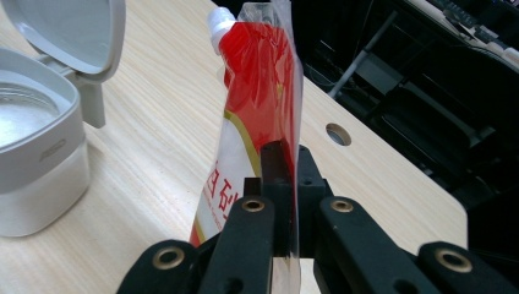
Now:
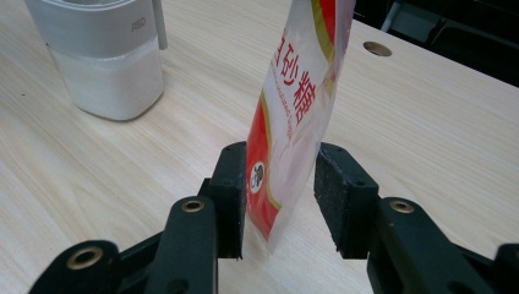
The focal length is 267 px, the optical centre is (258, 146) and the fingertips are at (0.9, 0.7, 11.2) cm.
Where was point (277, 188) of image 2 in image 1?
out of view
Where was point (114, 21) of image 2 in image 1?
[19, 159]
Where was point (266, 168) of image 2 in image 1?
out of view
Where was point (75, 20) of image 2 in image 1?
out of view
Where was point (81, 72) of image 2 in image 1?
out of view
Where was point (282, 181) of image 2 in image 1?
out of view
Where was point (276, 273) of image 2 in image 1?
out of view
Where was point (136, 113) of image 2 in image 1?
[41, 226]
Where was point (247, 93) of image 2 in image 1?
[190, 191]
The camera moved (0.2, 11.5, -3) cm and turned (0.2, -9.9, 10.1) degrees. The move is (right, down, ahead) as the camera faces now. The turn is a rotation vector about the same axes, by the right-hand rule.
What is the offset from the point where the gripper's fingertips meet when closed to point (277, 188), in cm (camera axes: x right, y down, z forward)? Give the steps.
Same point in image 1: out of view, so can't triangulate
Depth: about 14.0 cm
Right of the camera = (x - centre x) * depth / focal length = (277 - 258) * 14.0 / 267 = 1.0 cm
Down from the camera = (y - centre y) * depth / focal length = (188 - 146) * 14.0 / 267 = 2.2 cm
Offset = (right, down, depth) - fingertips = (1.0, 2.2, 14.0) - (0.9, 0.7, 11.2) = (0.1, 1.5, 2.8) cm
Between the fingers? no
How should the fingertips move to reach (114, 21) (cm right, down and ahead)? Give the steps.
Same point in image 1: (19, 159)
Lens distortion: small
Without the rotation = (19, 159) rotated by (-0.2, 9.9, -10.1) degrees = (96, 191)
Shift in y = 191 - 21 = 170 px
Pixels from centre = 191 - 146 = 45 px
Depth = (focal length * move down - pixels from centre * move ahead) / shift = (267 * 11.5 - 45 * (-3)) / 170 = (3070.5 - (-135)) / 170 = 3205.5 / 170 = 18.9 cm
Right of the camera: about -10.4 cm
Down from the camera: about -8.9 cm
Offset = (right, down, depth) - fingertips = (-10.4, -8.9, 18.9) - (0.9, 0.7, 11.2) = (-11.3, -9.6, 7.7) cm
Between the fingers? no
